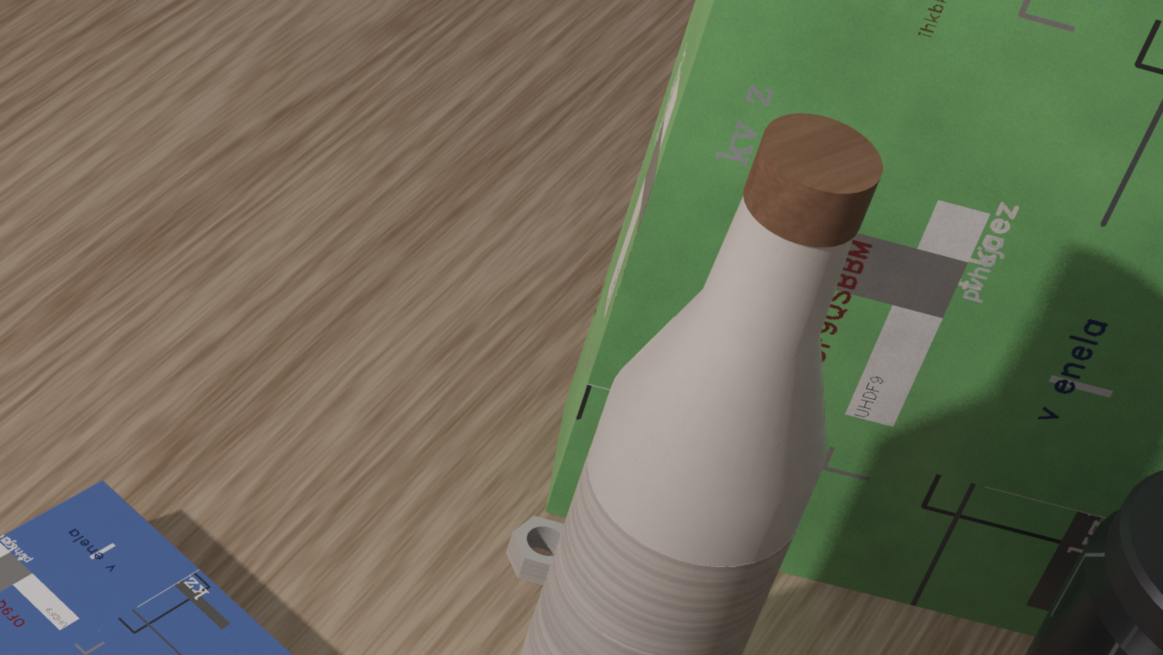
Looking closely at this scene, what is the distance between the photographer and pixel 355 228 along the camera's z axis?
0.866 meters

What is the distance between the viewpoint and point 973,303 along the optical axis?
705mm

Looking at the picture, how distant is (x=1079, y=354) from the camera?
71.2 cm

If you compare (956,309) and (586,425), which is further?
(586,425)

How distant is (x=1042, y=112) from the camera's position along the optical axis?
0.658 metres

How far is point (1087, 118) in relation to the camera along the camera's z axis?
2.157 feet

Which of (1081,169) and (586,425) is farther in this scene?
(586,425)

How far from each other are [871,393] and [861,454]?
1.02 inches

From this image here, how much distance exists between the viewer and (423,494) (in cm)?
77.6

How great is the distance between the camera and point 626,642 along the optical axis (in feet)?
2.114

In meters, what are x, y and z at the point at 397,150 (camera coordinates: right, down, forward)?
(-0.070, -0.067, 0.905)

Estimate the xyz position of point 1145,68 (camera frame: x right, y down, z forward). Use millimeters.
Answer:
(153, -70, 645)

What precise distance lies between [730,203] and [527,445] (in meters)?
0.150

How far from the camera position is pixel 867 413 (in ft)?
2.420

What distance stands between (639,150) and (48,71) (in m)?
0.230

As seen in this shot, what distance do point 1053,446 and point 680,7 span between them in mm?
350

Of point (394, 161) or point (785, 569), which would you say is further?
point (394, 161)
